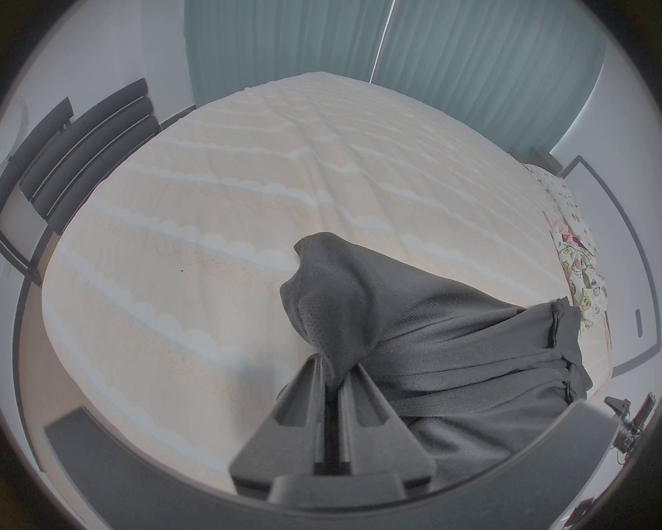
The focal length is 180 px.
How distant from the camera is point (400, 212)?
189 millimetres

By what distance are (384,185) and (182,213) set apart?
228mm

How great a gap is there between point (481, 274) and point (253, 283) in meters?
0.240

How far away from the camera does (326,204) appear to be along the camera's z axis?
169 millimetres

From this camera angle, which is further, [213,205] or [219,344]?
[213,205]

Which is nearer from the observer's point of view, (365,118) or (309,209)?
(309,209)

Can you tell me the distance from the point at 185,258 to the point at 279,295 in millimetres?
86

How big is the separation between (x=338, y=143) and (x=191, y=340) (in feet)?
0.965

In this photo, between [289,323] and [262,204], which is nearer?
[289,323]

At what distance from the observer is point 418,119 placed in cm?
44.2

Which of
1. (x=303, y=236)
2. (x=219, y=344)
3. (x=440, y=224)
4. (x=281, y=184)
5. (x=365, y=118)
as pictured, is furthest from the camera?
(x=365, y=118)

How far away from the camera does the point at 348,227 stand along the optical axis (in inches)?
6.38

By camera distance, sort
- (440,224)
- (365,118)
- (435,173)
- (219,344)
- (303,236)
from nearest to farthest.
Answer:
(219,344) < (303,236) < (440,224) < (435,173) < (365,118)

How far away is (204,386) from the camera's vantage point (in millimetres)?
87

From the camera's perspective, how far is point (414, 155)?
0.903ft

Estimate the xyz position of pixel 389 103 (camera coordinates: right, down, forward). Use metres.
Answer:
(0.210, -0.567, 0.479)

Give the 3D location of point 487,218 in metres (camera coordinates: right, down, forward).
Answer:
(0.264, -0.078, 0.235)

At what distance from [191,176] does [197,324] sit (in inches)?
6.81

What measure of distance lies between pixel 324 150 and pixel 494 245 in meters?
0.283

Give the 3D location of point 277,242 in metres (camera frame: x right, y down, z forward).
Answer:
(-0.043, -0.018, 0.142)

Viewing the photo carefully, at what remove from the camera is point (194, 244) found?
0.129 metres

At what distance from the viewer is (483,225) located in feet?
0.725

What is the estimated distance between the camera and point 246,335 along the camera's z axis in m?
0.107
